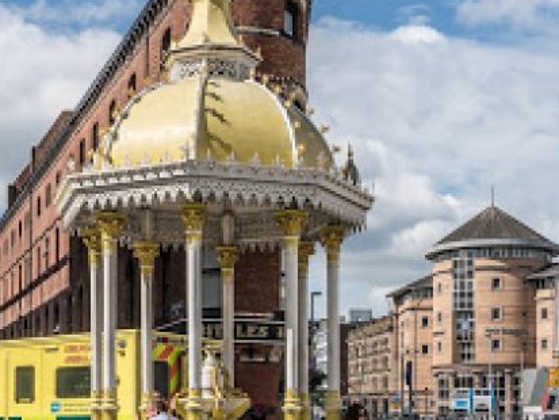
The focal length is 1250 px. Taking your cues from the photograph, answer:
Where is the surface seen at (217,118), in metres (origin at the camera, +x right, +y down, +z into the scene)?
(-0.93, -1.37, 18.82)

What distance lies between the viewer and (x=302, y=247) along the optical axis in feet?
71.1

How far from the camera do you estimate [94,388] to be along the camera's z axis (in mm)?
19254

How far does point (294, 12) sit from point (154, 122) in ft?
68.8

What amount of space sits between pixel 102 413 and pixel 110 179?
11.7ft

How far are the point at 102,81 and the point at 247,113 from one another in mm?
37230

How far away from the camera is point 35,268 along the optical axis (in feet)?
238

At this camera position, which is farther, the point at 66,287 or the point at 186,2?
the point at 66,287

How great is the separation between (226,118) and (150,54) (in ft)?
84.9

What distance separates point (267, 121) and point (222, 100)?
0.75 m

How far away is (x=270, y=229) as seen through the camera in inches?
906

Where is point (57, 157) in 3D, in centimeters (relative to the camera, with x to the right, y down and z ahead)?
(-1186, -279, 6709)

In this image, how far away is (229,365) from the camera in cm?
2059

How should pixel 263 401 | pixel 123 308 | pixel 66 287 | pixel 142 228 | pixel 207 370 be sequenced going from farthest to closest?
pixel 66 287, pixel 123 308, pixel 263 401, pixel 142 228, pixel 207 370

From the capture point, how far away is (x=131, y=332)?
20.5 metres

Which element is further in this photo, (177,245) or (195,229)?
(177,245)

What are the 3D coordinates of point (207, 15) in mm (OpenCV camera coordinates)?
(-1210, -3274, 21113)

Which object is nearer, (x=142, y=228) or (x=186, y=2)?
(x=142, y=228)

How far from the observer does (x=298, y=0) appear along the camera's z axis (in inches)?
1528

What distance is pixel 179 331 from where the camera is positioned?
37.3m

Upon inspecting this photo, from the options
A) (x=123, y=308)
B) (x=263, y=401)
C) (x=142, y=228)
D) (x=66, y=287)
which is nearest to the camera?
(x=142, y=228)

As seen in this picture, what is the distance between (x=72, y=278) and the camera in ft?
189

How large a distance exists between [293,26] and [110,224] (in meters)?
21.0
